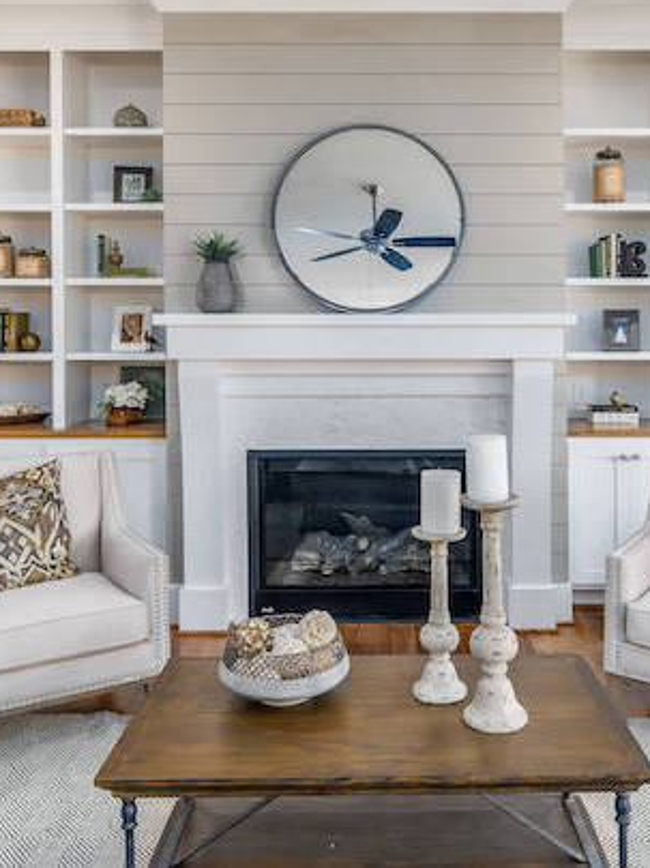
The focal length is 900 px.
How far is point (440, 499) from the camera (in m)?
1.98
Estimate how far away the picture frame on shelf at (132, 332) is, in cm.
451.2
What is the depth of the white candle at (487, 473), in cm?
193.1
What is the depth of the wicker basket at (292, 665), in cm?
207.2
